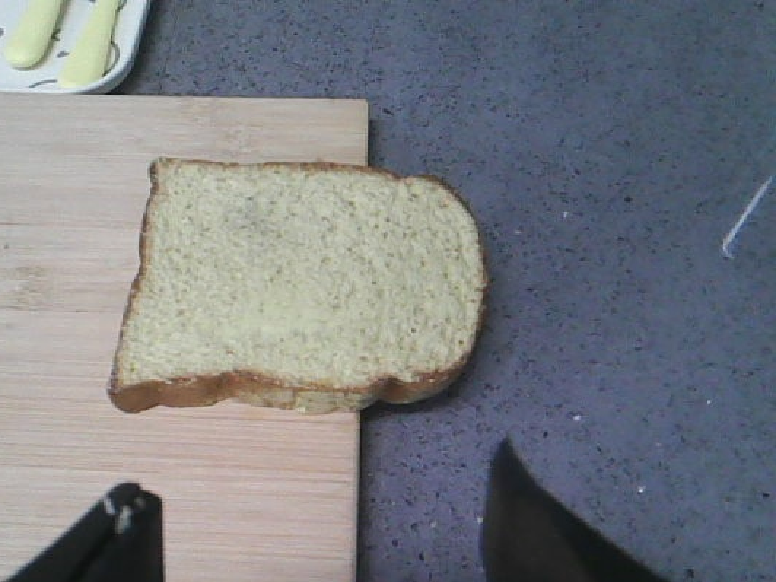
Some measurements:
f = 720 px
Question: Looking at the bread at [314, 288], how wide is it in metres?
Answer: 0.14 m

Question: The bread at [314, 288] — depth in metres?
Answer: 0.28 m

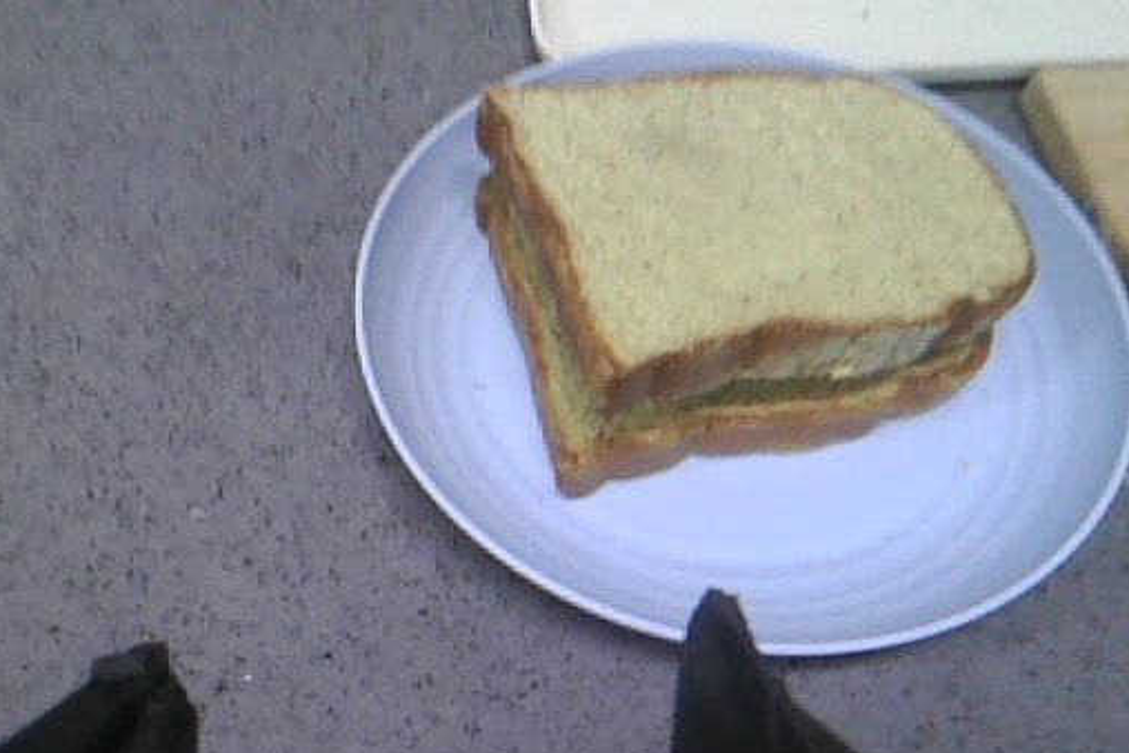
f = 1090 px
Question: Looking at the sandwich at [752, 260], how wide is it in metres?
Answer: 0.14 m

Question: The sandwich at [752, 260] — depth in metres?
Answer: 0.28 m

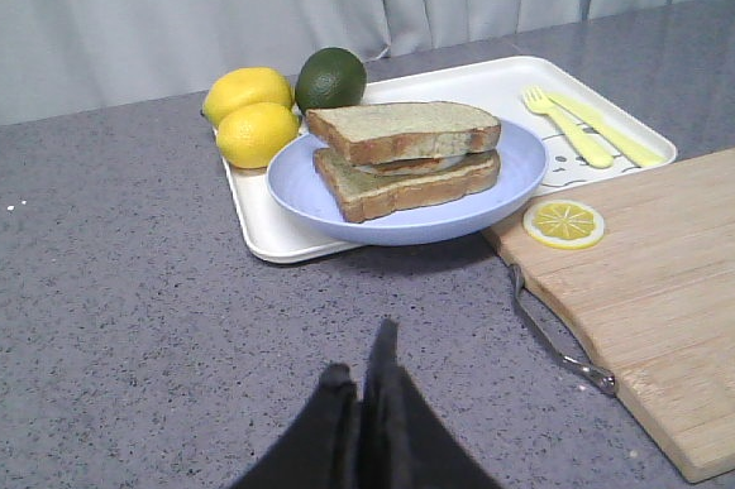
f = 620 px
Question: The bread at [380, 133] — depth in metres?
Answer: 0.45 m

